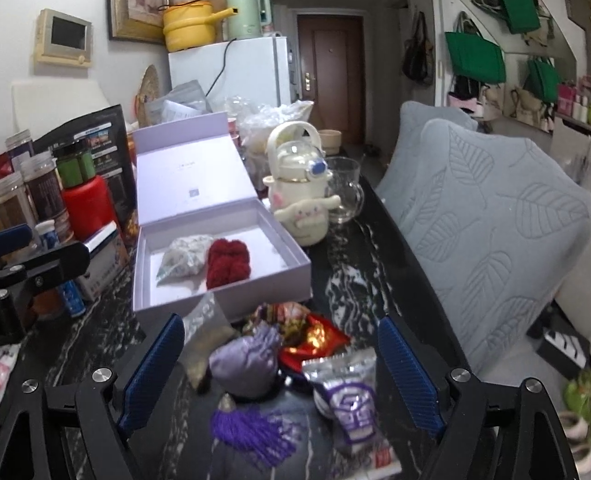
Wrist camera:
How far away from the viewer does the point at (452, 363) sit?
Roughly 10.5 inches.
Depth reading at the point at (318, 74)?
Roughly 136.4 inches.
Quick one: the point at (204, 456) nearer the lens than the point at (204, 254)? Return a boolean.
True
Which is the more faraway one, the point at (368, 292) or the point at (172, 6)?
The point at (172, 6).
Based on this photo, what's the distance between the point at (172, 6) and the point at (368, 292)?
Roughly 49.0 inches.
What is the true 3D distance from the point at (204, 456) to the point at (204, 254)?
Roughly 11.1 inches.
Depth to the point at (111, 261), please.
Roughly 15.9 inches.
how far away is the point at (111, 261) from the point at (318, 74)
Roughly 153.7 inches.
